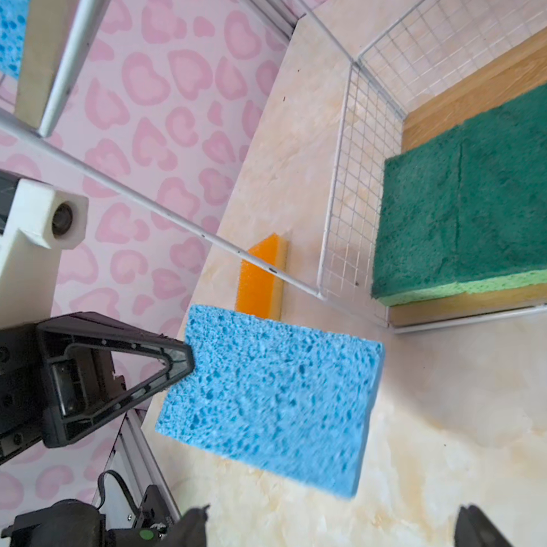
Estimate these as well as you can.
In a Cartesian frame with y pointing up over the image, would subtracting the y of the orange sponge near (x=258, y=285) from the y of the light blue sponge near (x=9, y=18) give a positive or negative number?
=> positive
If you spun the picture half a turn, which of the orange sponge near (x=258, y=285) or the light blue sponge near (x=9, y=18) would sit lower in the frame?
=> the light blue sponge
After rotating the image 180 degrees, does the orange sponge near (x=258, y=285) appear to the left of the light blue sponge near (x=9, y=18)?
=> yes
To touch the light blue sponge near (x=9, y=18), would the camera have to travel farther than the orange sponge near (x=258, y=285) is from it?
=> no
If you cropped inward from the right edge of this photo, which would be cut off first, the orange sponge near (x=258, y=285) or the light blue sponge near (x=9, y=18)?
=> the orange sponge
A robot ignoring depth compares the image sizes of the orange sponge near (x=258, y=285) and the light blue sponge near (x=9, y=18). Would it underestimate or overestimate the true size of the orange sponge near (x=258, y=285) relative to the light blue sponge near (x=9, y=18)?
=> underestimate
